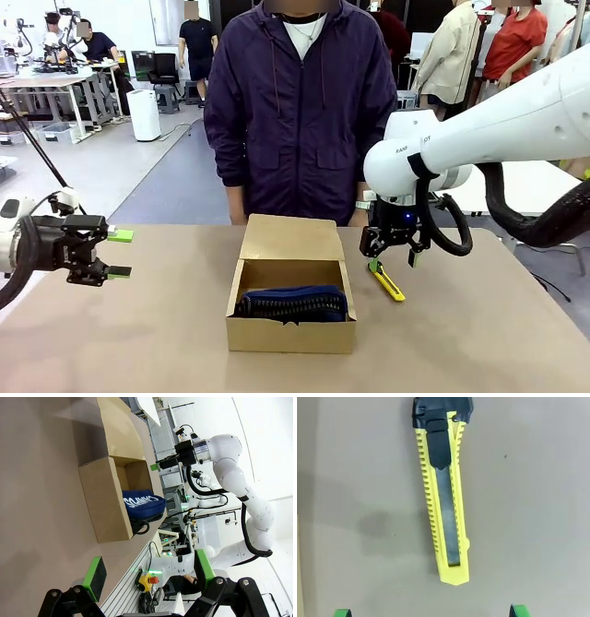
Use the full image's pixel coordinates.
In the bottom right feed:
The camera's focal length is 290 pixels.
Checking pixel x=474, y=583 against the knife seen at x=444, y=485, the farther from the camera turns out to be pixel x=474, y=583.
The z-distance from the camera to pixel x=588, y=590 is 240 millimetres.
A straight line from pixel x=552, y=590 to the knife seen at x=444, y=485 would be 138 millimetres long.
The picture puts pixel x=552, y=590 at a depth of 237 millimetres.
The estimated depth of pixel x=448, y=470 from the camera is 187 millimetres.
